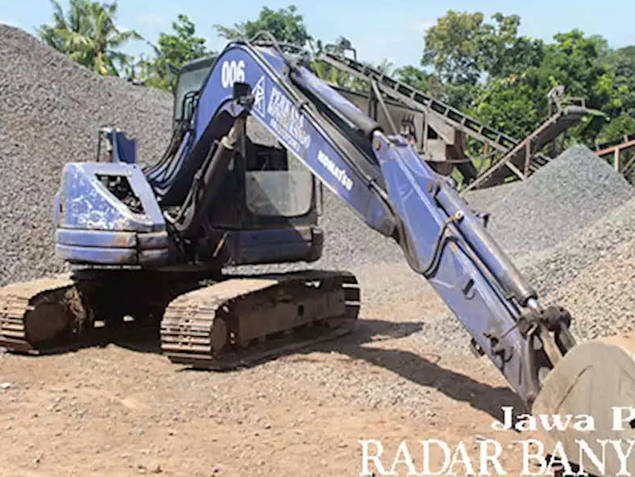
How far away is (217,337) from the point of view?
7.47 m

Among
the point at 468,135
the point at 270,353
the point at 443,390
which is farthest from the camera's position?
the point at 468,135

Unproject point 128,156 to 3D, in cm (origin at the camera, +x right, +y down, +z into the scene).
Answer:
(-202, -88, 928)

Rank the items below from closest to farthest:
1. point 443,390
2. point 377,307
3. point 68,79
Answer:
point 443,390, point 377,307, point 68,79

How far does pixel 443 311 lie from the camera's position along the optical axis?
10.3m

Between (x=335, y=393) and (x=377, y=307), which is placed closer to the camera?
(x=335, y=393)

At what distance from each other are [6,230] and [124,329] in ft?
10.1

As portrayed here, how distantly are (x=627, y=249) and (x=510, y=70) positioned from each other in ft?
113

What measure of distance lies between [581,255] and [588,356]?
466 centimetres

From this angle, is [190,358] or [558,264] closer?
[190,358]

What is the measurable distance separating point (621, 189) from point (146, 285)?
45.5 feet

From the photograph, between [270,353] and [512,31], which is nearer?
[270,353]

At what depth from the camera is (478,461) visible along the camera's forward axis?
5145 mm

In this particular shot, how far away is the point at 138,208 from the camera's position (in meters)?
8.31

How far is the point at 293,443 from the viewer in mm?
5628

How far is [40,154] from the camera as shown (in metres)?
14.3

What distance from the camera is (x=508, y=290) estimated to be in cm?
497

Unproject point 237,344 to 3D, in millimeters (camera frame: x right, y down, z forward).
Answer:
(-717, 953, 7759)

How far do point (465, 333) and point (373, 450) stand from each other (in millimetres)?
3162

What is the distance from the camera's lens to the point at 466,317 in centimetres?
524

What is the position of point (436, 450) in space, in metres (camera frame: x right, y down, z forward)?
(0.75, 1.34, 5.37)

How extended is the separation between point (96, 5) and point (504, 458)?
121 feet

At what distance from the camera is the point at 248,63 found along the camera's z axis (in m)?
7.47
